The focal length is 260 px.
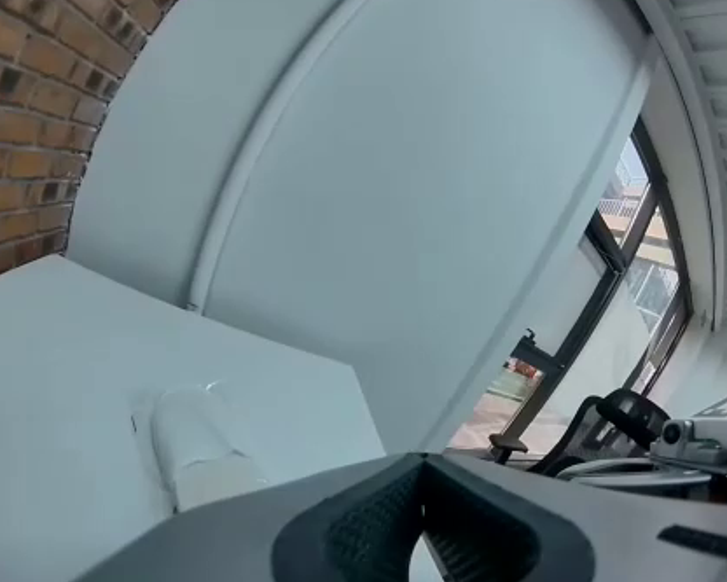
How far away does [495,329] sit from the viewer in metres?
0.862

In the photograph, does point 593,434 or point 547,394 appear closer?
point 593,434

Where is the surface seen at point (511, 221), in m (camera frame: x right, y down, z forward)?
(0.459, -0.239, 0.757)

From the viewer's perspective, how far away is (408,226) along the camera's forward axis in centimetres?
70.5

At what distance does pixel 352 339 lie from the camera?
0.759 metres

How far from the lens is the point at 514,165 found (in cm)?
70.6

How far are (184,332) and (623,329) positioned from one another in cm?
288.7

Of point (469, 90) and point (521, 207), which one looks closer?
point (469, 90)

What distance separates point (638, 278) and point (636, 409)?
1.600 metres

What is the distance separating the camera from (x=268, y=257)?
0.659m

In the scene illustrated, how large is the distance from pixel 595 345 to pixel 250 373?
231.8cm

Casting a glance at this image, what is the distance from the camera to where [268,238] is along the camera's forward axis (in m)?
0.646

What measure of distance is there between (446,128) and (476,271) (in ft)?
1.401

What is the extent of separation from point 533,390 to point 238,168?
204.1cm

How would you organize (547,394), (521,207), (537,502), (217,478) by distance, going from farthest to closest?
(547,394) > (521,207) > (217,478) > (537,502)

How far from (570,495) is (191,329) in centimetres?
64.0

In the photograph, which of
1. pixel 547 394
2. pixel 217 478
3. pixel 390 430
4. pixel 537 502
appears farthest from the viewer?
pixel 547 394

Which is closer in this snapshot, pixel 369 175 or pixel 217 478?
pixel 217 478

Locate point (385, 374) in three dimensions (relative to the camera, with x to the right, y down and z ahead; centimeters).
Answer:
(6.5, 26.8, 81.7)

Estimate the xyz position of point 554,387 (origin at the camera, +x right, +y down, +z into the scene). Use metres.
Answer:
(1.325, 0.653, 1.449)

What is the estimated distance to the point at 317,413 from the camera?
0.461 metres

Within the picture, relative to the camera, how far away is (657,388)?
216.1cm

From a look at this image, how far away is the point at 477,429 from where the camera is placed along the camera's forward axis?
5.760ft
